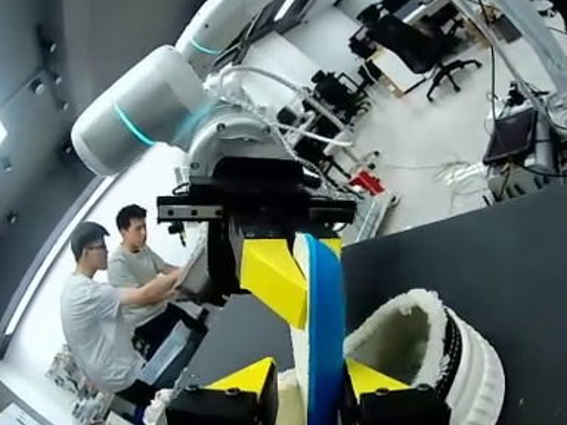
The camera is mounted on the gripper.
Comparing how far the insole at (x=322, y=331) and point (x=485, y=192) are from the camera, the nearer is the insole at (x=322, y=331).
Looking through the camera, point (x=318, y=335) is about 10.1 cm away.
The camera's distance to point (x=461, y=260) comes out to 17.6 cm.
Seen from the camera, point (x=542, y=182) lies at a depth of 69.7 cm.
Of point (x=282, y=194) and point (x=417, y=174), the more remote from the camera is point (x=417, y=174).
In this image, the depth of point (x=368, y=11) is roughly 230.6 cm.
